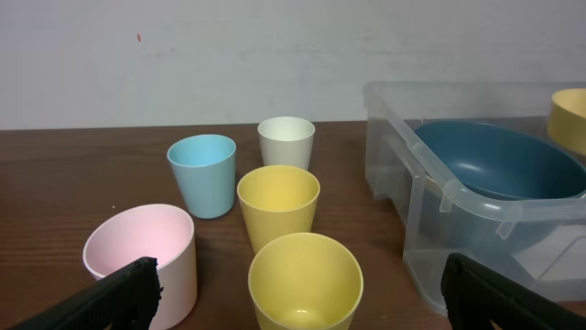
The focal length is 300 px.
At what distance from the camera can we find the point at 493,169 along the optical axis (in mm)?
371

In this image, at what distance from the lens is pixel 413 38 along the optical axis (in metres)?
0.54

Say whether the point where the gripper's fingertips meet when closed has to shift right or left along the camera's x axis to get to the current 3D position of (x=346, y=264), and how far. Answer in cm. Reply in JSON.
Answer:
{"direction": "right", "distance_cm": 3.8}

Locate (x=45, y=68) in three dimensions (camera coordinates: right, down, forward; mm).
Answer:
(-436, -170, 513)

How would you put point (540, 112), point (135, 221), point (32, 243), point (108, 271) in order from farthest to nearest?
1. point (540, 112)
2. point (32, 243)
3. point (135, 221)
4. point (108, 271)

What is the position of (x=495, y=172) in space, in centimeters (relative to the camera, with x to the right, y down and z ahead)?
(25.2, 0.9, 37.0)

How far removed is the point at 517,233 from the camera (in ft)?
0.64

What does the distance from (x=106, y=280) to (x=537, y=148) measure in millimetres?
416

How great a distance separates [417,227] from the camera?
10.69 inches

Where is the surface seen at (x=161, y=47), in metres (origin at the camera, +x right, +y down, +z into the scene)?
(-0.231, -0.205, 0.511)

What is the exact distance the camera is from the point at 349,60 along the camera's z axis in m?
0.55

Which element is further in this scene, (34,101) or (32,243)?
(34,101)

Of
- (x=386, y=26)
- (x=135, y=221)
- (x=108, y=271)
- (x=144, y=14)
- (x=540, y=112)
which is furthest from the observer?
(x=386, y=26)

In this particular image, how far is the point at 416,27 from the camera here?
531 mm

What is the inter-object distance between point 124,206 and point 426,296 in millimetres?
357

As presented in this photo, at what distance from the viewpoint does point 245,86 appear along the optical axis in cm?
56.0

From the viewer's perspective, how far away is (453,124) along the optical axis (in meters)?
0.38

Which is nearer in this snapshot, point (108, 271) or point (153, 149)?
point (108, 271)

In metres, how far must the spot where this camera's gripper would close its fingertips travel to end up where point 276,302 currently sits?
0.16

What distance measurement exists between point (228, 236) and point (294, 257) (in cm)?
12.9

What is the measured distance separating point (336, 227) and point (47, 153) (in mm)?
489

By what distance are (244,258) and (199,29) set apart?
0.40 meters

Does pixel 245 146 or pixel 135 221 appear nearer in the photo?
pixel 135 221

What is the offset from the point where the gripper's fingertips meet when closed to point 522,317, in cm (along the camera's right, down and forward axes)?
(4.5, -0.4, -3.9)

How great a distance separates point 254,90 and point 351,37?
0.660 ft

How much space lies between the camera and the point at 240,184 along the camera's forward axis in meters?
0.28

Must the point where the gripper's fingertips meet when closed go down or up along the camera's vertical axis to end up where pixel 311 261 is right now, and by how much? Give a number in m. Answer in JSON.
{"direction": "down", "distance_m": 0.041}
